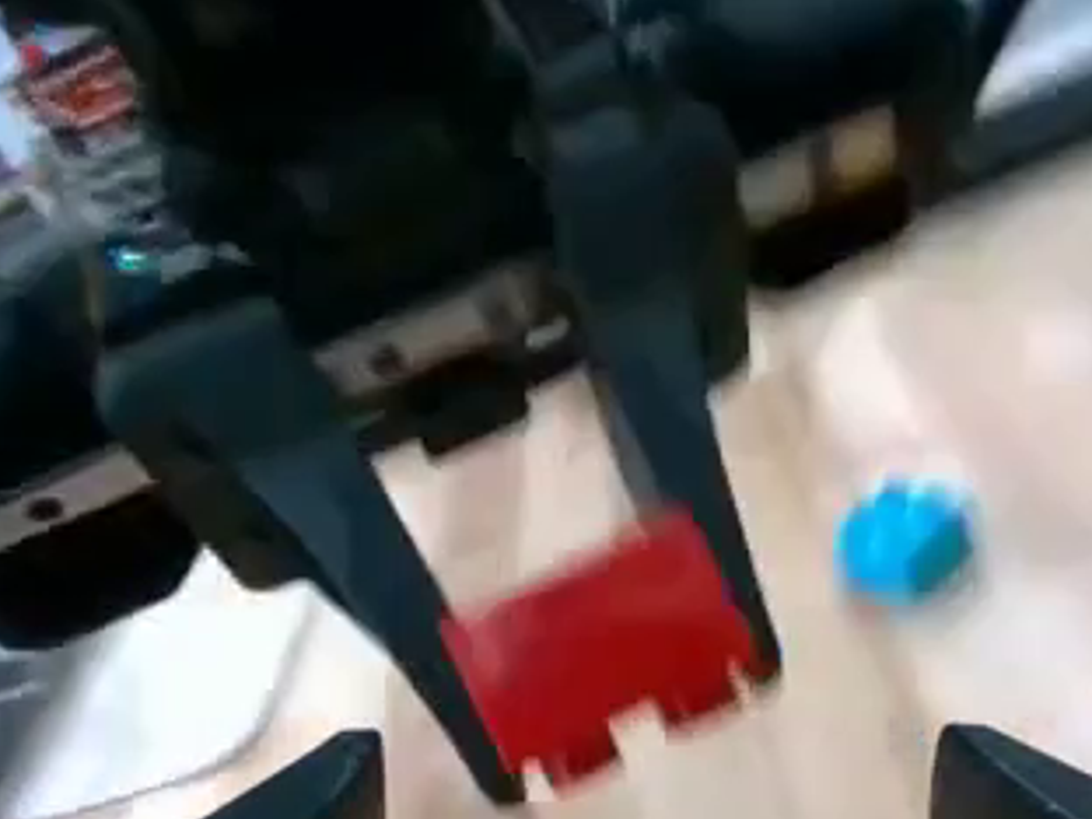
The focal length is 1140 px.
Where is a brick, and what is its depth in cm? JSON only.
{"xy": [607, 652], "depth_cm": 12.8}
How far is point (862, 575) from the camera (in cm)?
36.5
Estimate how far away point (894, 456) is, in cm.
42.8
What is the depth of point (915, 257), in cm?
55.4
